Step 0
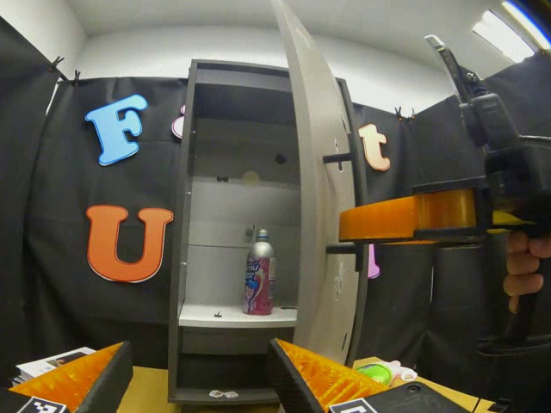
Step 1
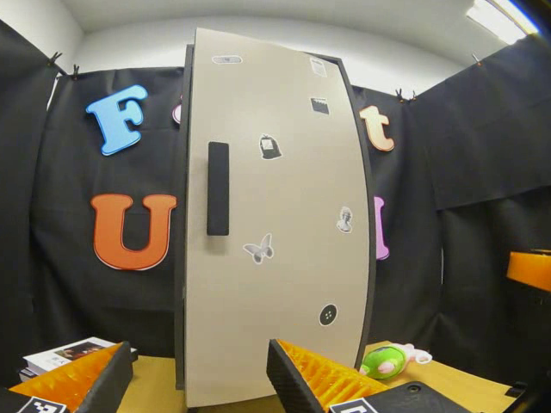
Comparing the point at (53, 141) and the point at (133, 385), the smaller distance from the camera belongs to the point at (133, 385).
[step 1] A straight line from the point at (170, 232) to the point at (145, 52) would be 55.4 in long.
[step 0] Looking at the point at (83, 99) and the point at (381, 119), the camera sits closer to the point at (83, 99).
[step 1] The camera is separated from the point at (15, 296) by 22.3 in.
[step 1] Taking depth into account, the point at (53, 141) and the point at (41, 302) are 28.7 in apart.
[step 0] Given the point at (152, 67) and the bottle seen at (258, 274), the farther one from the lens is the point at (152, 67).
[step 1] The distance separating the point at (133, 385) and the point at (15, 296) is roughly 21.6 in.
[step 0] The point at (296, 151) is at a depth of 35.4 in.
